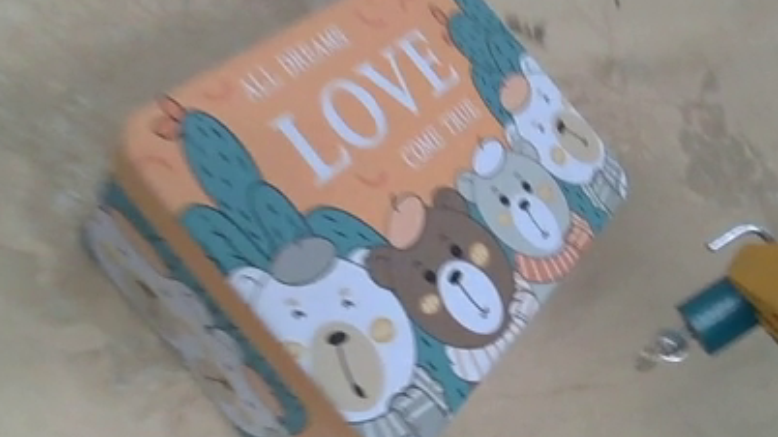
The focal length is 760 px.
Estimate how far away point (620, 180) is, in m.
0.31
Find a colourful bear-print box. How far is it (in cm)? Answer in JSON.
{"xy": [341, 217], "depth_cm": 23.8}
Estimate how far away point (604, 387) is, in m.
0.36
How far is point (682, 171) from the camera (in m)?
0.46
